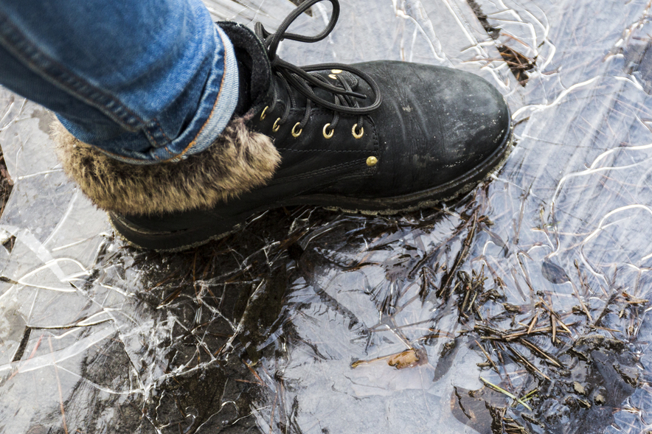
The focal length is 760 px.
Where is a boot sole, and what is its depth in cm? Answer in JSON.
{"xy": [319, 200], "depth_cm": 51.9}
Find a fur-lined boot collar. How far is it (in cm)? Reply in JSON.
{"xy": [175, 177], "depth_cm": 42.5}
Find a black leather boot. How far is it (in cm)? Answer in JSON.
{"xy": [307, 144], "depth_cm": 47.7}
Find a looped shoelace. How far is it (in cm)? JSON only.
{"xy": [310, 71], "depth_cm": 50.1}
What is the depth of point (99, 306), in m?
0.520
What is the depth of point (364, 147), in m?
0.497
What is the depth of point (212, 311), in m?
0.515
